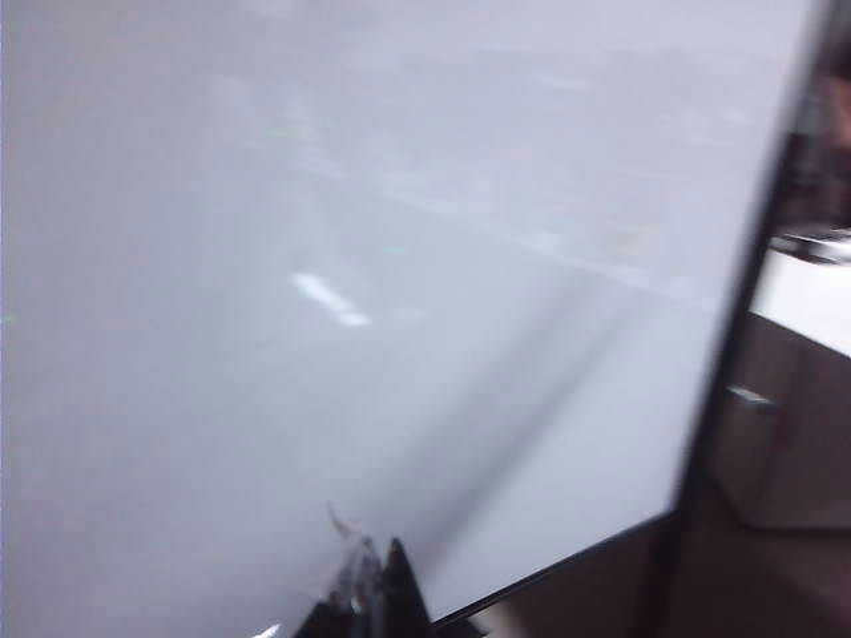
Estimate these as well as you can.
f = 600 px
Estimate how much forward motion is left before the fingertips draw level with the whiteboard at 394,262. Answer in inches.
13.5
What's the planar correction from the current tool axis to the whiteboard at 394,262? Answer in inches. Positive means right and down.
-1.0, 3.8
